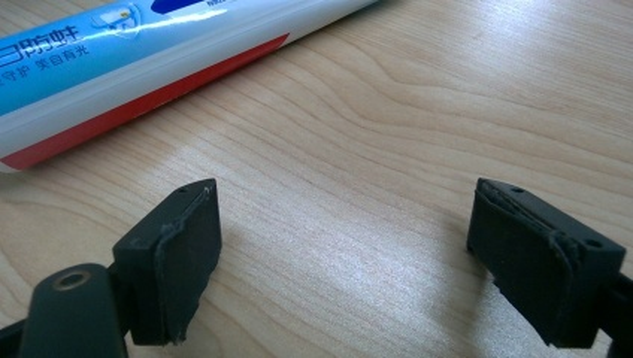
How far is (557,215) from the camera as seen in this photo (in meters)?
0.064

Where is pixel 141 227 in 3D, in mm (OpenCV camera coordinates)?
(-35, 10, 65)

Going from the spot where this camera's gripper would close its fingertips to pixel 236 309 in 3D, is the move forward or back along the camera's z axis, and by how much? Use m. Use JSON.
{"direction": "back", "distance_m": 0.017}

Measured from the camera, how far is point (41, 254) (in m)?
0.103

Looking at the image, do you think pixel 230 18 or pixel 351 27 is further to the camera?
pixel 351 27

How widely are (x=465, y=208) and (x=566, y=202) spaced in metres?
0.036

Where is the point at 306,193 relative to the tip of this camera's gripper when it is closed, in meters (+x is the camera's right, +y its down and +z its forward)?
(-0.012, -0.001, 0.001)

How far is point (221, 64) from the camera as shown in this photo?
0.126 meters

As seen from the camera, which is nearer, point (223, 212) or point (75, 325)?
point (75, 325)

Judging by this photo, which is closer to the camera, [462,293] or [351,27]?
[462,293]

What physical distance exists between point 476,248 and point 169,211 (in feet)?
0.275

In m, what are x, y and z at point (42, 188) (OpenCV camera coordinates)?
(-0.097, 0.004, 0.115)

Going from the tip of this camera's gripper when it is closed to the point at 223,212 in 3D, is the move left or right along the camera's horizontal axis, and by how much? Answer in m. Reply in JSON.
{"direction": "left", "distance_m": 0.040}

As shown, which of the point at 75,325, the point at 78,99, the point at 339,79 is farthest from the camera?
the point at 339,79

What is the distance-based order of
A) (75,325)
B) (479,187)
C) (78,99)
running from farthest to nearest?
(78,99), (479,187), (75,325)

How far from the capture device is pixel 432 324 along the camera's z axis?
93 mm

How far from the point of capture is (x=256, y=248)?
104 mm

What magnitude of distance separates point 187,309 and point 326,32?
0.132 meters

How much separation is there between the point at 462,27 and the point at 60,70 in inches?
6.40

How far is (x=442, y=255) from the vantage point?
102 millimetres

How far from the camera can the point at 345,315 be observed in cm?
9.4

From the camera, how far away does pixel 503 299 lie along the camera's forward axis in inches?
3.78

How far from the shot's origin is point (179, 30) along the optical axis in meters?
0.113

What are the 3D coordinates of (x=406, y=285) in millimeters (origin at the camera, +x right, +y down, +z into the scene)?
(28, 33, 98)

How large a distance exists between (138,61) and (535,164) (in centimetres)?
14.5

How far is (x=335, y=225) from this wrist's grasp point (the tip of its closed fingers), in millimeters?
11

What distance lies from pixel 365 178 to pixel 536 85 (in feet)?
0.287
